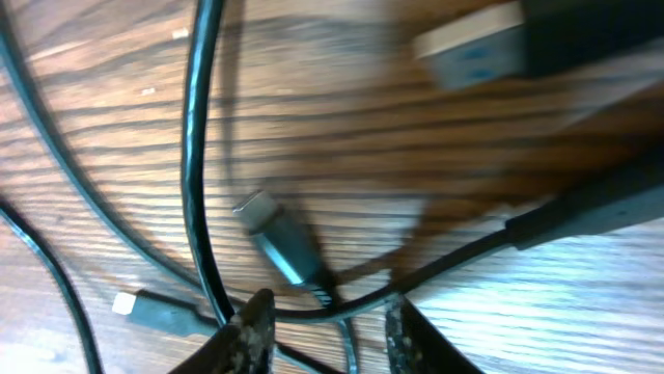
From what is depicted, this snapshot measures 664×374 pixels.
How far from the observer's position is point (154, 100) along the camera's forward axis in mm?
86

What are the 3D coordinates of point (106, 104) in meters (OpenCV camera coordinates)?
(-0.062, -0.023, 0.092)

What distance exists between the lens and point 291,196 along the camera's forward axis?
0.290 feet

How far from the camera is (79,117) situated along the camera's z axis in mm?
98

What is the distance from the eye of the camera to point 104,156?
4.06 inches

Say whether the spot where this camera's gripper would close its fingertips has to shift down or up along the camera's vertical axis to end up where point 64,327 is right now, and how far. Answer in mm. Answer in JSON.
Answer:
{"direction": "down", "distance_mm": 48}

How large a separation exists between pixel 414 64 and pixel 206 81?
0.149 ft

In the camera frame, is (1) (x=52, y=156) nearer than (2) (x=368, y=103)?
No

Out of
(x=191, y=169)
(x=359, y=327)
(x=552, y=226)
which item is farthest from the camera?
(x=359, y=327)

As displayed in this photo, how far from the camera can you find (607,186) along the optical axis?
0.199 feet

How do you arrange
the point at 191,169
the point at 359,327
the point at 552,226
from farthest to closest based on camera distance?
the point at 359,327
the point at 191,169
the point at 552,226

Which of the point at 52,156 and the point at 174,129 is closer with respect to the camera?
the point at 174,129

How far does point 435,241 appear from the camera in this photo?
8.2 centimetres

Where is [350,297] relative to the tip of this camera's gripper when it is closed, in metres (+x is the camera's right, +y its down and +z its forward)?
(0.006, 0.000, 0.007)

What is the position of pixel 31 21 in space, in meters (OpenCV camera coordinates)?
(-0.076, -0.042, 0.084)

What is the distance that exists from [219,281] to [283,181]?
46mm

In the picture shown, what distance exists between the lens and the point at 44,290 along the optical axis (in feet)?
0.574

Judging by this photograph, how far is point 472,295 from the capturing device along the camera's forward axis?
8.7 centimetres

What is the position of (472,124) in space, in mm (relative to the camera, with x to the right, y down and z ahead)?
(27, -12, 65)

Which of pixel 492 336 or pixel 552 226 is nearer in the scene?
pixel 552 226

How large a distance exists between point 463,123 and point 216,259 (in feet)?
0.290

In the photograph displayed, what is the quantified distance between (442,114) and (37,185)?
144 millimetres

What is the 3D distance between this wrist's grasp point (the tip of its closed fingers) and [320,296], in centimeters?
0.9

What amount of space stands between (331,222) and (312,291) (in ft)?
0.089

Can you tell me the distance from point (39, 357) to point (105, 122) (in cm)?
25.2

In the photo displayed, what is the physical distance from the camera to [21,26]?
0.086 metres

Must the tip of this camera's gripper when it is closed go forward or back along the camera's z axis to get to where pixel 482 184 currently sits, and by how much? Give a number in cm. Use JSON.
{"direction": "back", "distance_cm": 2.5}
